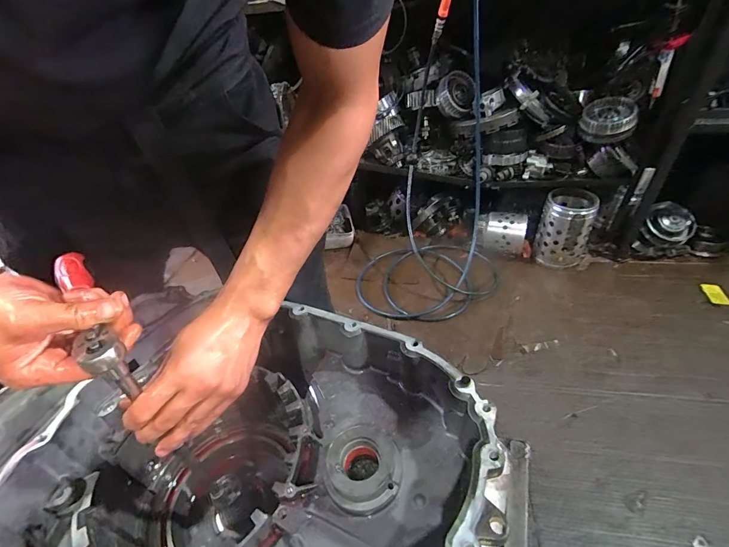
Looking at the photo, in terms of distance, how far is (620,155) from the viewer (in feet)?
4.413

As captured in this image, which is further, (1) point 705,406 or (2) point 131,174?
(1) point 705,406

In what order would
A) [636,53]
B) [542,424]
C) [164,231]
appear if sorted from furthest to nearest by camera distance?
[636,53] > [542,424] > [164,231]

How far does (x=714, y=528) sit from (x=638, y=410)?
0.864ft

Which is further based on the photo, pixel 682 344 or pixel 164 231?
pixel 682 344

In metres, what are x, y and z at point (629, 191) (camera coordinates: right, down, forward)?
(1.210, -0.372, 1.624)

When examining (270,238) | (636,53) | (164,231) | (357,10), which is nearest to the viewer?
(357,10)

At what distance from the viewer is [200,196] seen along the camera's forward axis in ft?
1.408

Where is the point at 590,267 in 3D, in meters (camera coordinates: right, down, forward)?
(0.909, -0.023, 1.434)

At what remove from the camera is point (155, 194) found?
41.7cm

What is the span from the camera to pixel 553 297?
4.352ft

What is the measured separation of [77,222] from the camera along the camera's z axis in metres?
0.411

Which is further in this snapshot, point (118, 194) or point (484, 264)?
point (484, 264)

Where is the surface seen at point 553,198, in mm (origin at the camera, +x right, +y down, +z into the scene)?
(732, -290, 1377)

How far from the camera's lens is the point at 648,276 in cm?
143.2

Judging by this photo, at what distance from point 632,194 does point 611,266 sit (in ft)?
1.411

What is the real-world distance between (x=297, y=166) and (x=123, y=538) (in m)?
0.502

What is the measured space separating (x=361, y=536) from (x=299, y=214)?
315 mm

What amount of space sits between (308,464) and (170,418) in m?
0.178

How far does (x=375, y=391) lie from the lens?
0.457 m

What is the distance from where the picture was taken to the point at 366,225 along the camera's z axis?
1688 mm

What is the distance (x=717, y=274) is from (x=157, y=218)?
1.877m

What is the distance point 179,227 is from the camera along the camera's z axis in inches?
17.62
